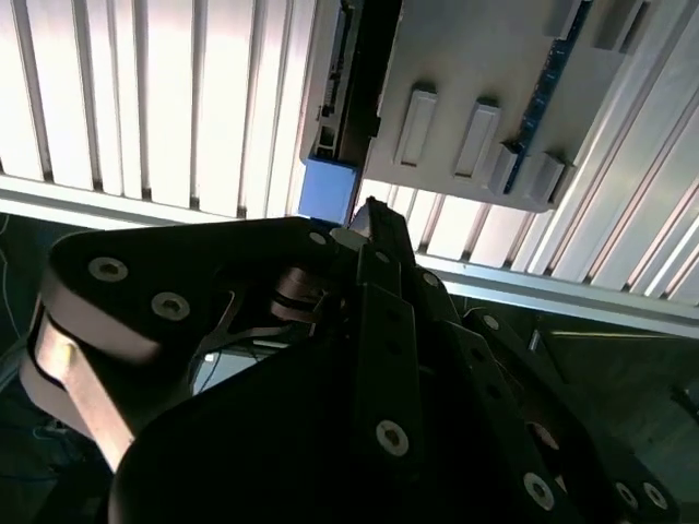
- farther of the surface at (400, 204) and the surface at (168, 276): The surface at (400, 204)
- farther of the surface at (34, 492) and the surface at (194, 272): The surface at (34, 492)
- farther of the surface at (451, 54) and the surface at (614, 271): The surface at (614, 271)
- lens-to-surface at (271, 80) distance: 30.9 cm
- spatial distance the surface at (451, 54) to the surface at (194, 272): 26.9 cm
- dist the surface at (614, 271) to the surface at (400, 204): 20.7 cm
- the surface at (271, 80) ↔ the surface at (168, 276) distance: 26.5 cm
